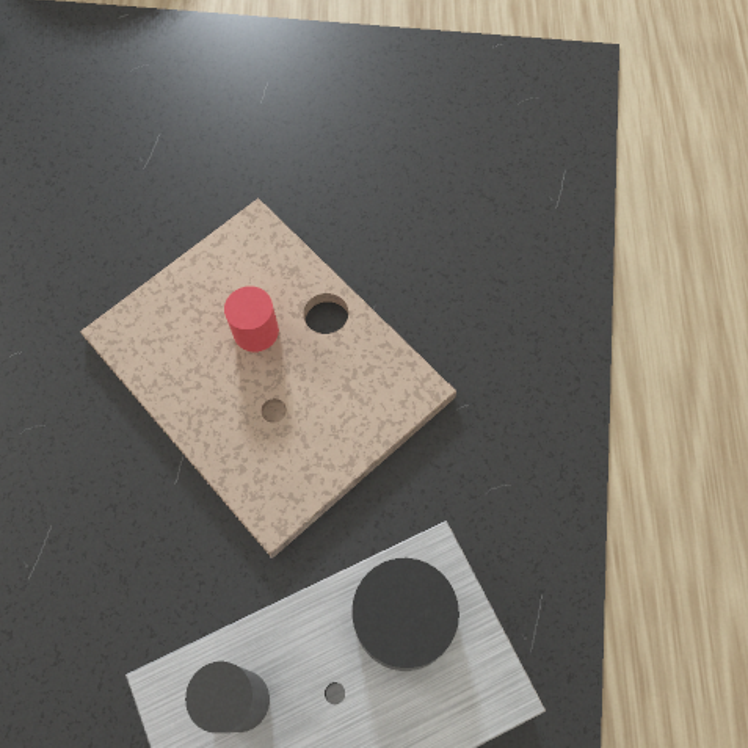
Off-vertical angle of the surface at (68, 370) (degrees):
90
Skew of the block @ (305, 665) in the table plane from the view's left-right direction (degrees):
26
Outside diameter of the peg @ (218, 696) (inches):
0.8
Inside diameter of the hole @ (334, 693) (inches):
0.3
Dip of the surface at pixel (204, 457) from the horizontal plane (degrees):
0
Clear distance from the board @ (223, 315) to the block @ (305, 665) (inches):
0.8
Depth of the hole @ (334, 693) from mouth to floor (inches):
0.4
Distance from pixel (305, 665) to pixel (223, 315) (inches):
6.1
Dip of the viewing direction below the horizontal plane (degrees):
67
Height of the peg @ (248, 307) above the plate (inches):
0.9
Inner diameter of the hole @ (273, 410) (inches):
0.4
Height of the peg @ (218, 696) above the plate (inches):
1.7
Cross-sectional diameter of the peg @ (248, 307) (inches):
0.8
